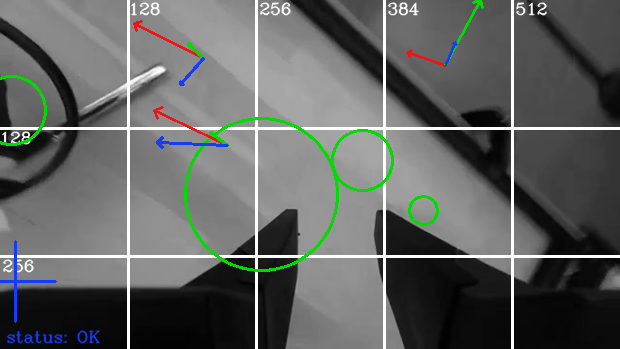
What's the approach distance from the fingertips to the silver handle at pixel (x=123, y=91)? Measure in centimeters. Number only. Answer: 20.6
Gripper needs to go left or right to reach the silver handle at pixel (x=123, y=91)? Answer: left
